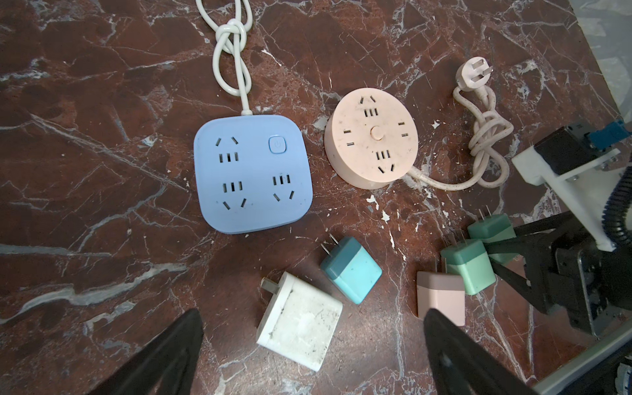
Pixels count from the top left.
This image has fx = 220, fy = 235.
**Counting items across the picture from one side, which side, right or left, should you count from for the blue square power strip at (253, 177) to be counted after the teal plug at (466, 257)?**
right

**If I nudge the teal plug at (466, 257) away from the blue square power strip at (253, 177), which way does it travel in the photo, left or right?**
right

**To nudge the round power strip at (372, 140) with the gripper, which way should the gripper head, right or left, from the camera's view?**
right

**Camera's-eye view: which sideways move, left or right, would risk hitting the round power strip at (372, 140)?**
right

